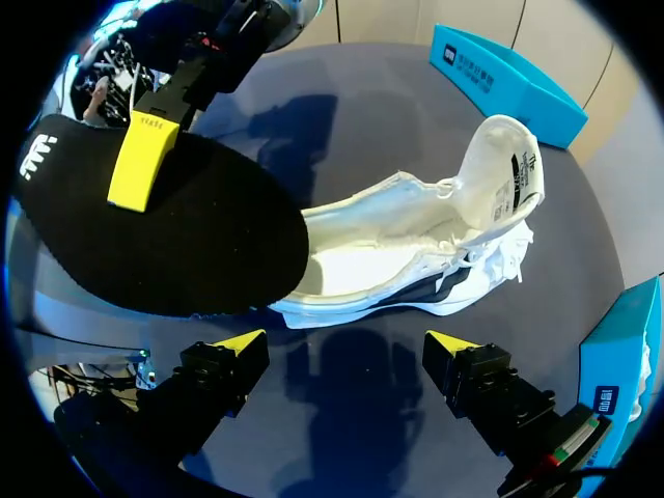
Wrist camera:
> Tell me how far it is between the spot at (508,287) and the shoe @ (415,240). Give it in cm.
14.6
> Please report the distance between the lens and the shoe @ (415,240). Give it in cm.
19.4
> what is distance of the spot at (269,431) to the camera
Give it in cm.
17.0
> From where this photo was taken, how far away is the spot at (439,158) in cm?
27.6
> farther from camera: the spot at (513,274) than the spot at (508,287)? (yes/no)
no
